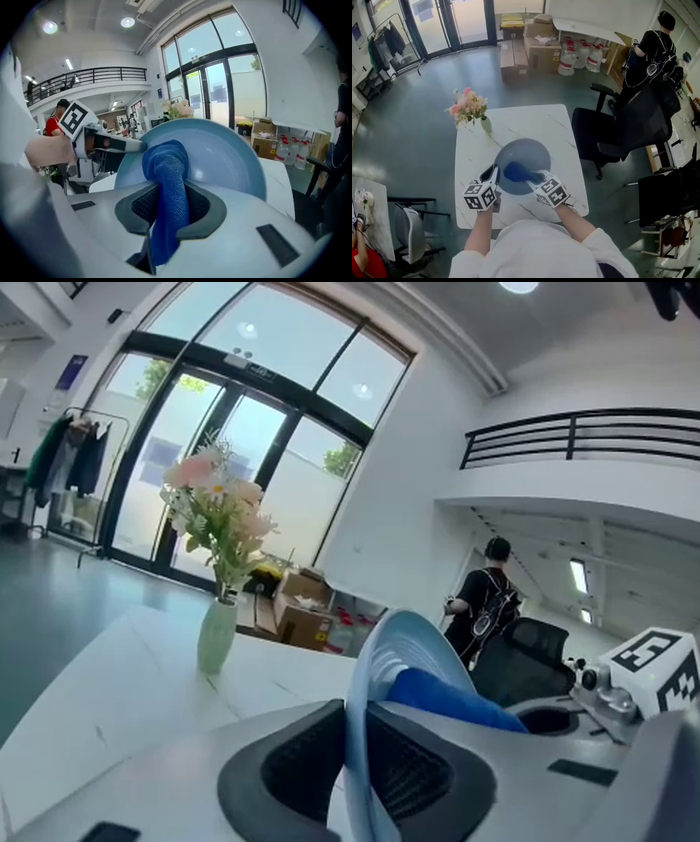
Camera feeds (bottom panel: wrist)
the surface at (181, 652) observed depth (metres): 0.3
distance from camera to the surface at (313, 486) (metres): 2.6
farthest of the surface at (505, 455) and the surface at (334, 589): surface at (505, 455)
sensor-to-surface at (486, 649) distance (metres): 1.0
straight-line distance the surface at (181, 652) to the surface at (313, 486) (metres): 2.6
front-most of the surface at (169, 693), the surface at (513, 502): surface at (169, 693)
